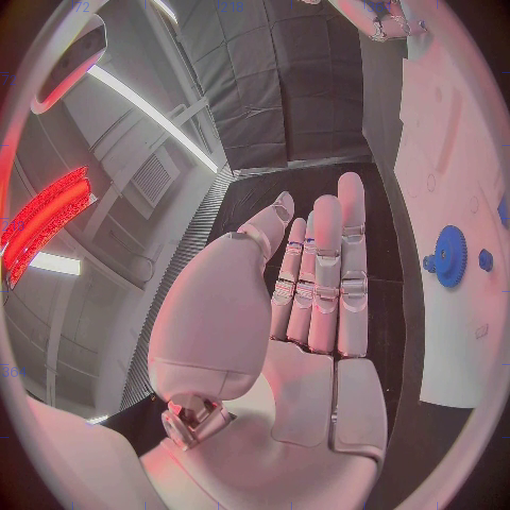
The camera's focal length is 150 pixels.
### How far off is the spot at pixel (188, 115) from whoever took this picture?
183.7 cm

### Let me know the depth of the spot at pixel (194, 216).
147.9 cm

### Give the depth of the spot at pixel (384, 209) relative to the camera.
71.0 cm

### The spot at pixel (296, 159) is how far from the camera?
117.1 cm

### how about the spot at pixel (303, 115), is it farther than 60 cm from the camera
yes

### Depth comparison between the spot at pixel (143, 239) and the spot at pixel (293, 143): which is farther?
the spot at pixel (143, 239)

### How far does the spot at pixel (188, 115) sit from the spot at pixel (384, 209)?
283.6 cm

